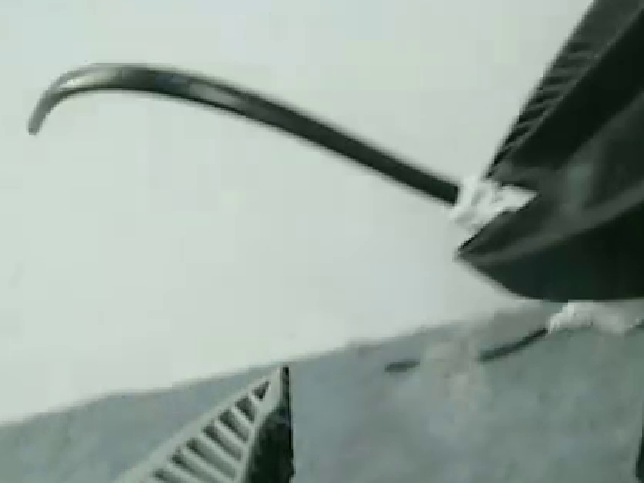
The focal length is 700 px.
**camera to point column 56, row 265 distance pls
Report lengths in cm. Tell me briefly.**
In camera coordinates, point column 56, row 265 has a depth of 47.3 cm.

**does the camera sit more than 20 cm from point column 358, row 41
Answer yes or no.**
Yes.

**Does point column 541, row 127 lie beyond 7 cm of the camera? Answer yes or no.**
Yes.

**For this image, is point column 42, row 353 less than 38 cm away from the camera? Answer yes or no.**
No.

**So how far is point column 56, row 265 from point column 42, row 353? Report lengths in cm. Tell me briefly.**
Measured in 3D, the distance from point column 56, row 265 to point column 42, row 353 is 6.6 cm.

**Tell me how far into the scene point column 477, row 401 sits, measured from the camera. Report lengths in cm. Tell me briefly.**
Relative to the camera, point column 477, row 401 sits at a depth of 44.3 cm.

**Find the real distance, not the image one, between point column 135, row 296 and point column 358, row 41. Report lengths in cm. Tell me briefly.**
The distance separating point column 135, row 296 and point column 358, row 41 is roughly 22.8 cm.

